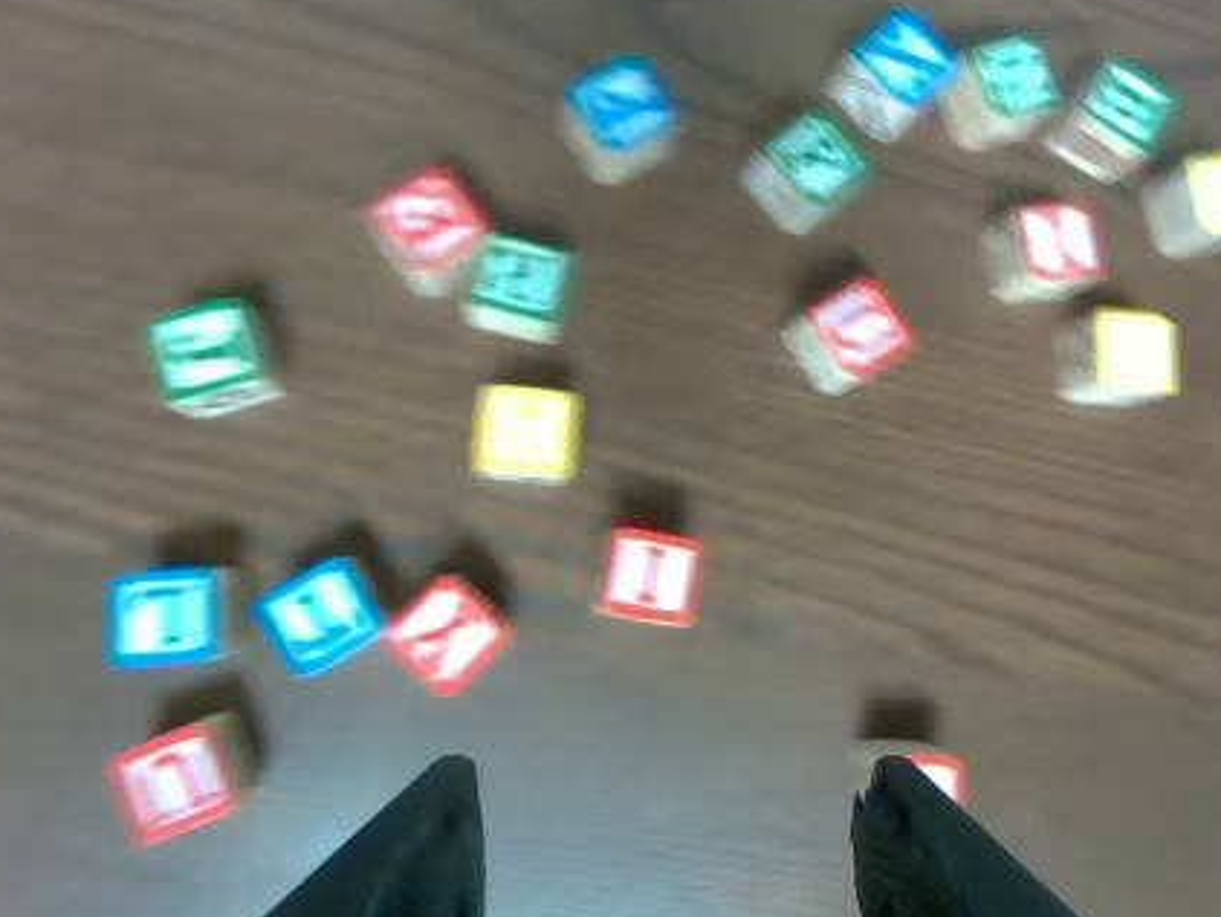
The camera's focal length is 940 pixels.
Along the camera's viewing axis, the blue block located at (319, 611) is 311 mm out.
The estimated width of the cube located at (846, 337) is 42 mm.
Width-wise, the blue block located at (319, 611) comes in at 35 mm.
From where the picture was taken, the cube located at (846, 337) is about 348 mm away.
